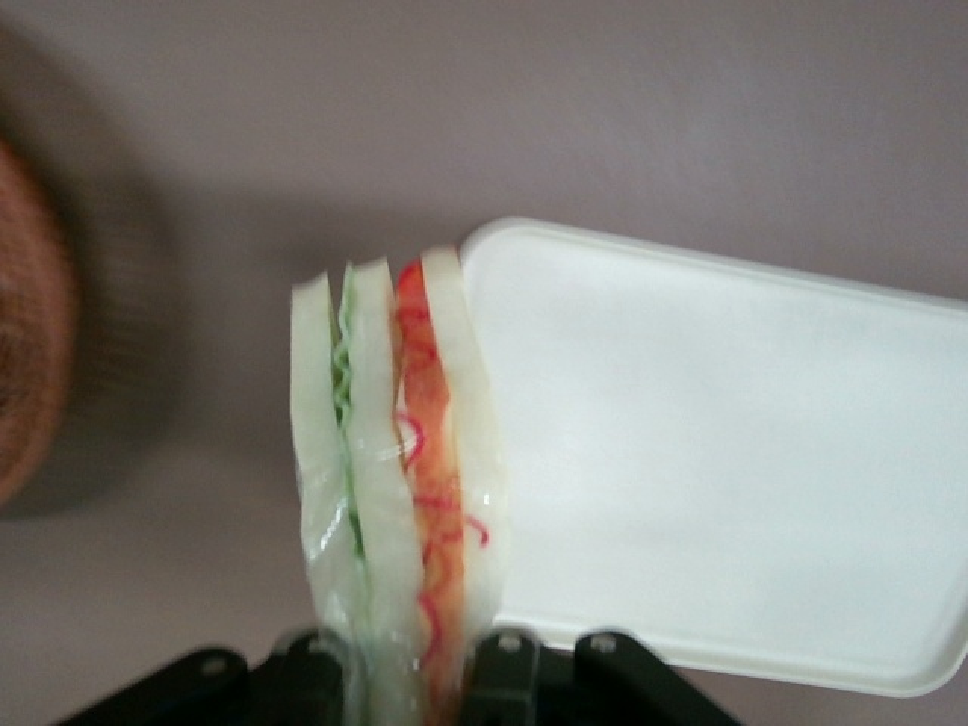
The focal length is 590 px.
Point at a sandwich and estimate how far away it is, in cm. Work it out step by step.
Position in the image: (395, 469)
Edges: (302, 500), (503, 481)
Span in the image = √((503 - 302)² + (500 - 481)²) = 202 px
Actual span ≈ 4.3 cm
Depth = focal length · actual span / span in the image = 590 · 4.3 / 202 = 12.6 cm
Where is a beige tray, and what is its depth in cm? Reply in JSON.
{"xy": [728, 469], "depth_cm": 35.3}
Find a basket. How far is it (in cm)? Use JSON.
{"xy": [29, 363], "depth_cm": 28.9}
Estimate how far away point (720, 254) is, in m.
0.316
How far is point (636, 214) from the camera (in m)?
0.309
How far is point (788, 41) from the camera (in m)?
0.286
